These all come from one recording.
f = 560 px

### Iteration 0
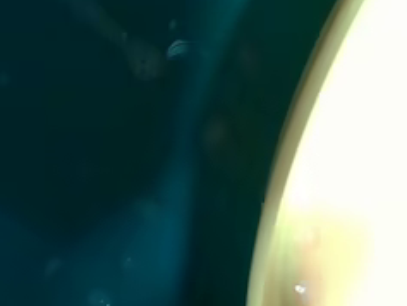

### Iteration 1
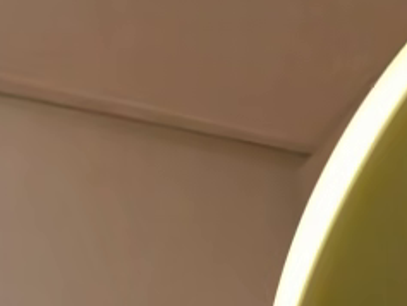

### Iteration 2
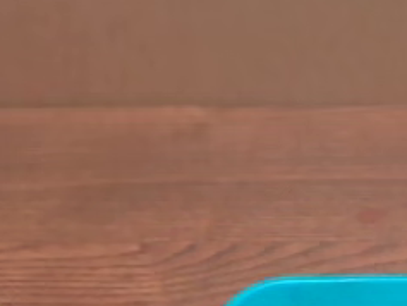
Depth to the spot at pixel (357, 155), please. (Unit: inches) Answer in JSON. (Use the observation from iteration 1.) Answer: {"result_in": 3.2}
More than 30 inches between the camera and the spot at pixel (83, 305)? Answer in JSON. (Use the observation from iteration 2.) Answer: {"result": false}
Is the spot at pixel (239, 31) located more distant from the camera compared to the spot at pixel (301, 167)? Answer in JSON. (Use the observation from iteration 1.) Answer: {"result": false}
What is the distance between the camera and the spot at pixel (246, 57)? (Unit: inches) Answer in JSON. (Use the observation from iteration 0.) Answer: {"result_in": 2.9}
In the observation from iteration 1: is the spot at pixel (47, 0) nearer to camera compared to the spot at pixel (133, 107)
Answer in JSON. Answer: {"result": true}
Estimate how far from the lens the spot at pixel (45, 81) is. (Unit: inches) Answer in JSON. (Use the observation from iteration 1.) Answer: {"result_in": 32.4}
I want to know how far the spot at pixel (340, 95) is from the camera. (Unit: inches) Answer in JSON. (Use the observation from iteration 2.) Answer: {"result_in": 24.2}
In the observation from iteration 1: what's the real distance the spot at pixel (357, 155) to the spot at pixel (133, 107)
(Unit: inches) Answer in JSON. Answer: {"result_in": 31.0}
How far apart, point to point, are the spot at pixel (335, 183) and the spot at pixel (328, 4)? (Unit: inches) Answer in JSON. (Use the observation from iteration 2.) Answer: {"result_in": 8.3}
